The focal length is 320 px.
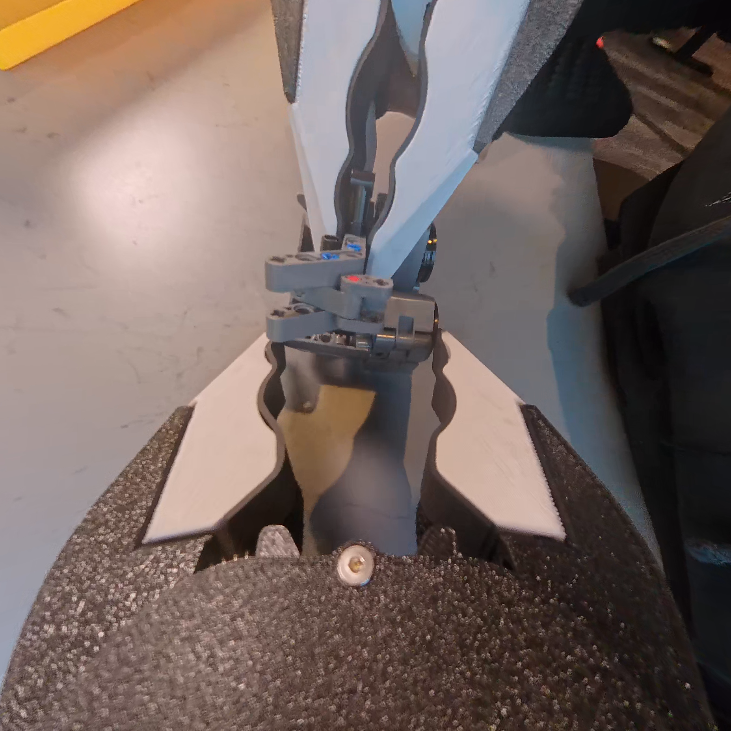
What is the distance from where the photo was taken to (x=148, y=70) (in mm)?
189

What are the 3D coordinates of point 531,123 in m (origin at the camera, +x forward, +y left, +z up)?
(0.262, -0.137, 0.200)

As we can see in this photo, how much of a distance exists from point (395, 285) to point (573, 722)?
137 millimetres

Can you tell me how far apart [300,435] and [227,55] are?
0.826 feet

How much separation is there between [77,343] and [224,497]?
12.4 cm

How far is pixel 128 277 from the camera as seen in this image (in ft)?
0.496

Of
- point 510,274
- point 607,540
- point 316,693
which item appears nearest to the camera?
point 316,693

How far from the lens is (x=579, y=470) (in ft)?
0.239

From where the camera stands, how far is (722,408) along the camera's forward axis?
141mm

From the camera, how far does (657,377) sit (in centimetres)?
17.0

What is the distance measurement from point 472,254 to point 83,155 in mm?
225

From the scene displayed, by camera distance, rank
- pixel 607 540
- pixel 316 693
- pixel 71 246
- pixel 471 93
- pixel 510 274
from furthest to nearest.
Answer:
1. pixel 510 274
2. pixel 71 246
3. pixel 471 93
4. pixel 607 540
5. pixel 316 693

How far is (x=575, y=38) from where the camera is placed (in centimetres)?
29.9

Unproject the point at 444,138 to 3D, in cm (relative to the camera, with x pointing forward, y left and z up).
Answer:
(10.0, -2.5, 7.2)

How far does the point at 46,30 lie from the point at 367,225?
0.704 feet

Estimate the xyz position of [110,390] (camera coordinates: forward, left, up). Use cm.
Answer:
(13.5, 10.9, -1.1)

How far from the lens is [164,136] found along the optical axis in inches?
7.04

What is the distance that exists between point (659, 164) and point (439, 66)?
101.51 inches

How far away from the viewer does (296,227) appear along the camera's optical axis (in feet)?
0.604

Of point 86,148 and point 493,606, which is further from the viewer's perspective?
point 86,148

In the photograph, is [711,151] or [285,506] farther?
[711,151]

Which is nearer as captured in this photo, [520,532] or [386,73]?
[520,532]

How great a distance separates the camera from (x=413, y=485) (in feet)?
0.514
